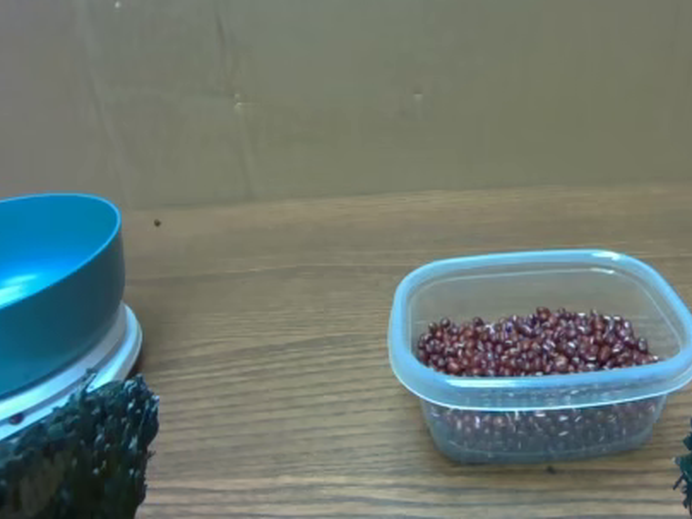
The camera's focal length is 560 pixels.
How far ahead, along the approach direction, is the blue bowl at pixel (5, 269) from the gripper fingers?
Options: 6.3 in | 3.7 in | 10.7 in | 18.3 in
10.7 in
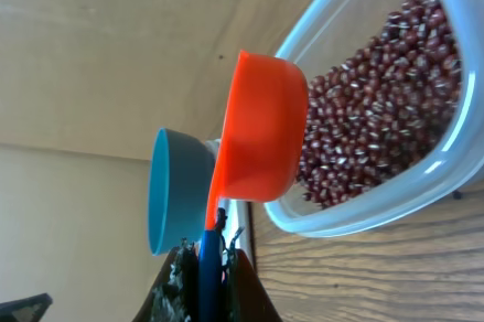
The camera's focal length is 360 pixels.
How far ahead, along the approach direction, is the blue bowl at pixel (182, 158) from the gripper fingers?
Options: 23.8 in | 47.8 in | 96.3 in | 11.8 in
11.8 in
